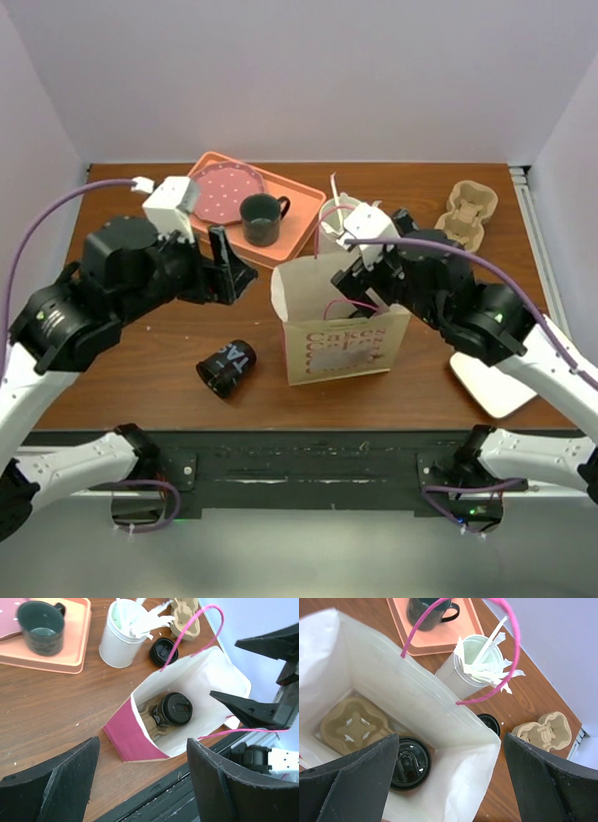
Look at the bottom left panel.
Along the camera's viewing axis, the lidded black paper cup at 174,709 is 444 millimeters out.
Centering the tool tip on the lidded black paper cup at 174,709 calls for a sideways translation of 62 millimeters to the right.
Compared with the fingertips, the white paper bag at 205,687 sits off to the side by 131 millimeters to the right.
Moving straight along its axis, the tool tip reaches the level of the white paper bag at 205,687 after 236 millimeters.
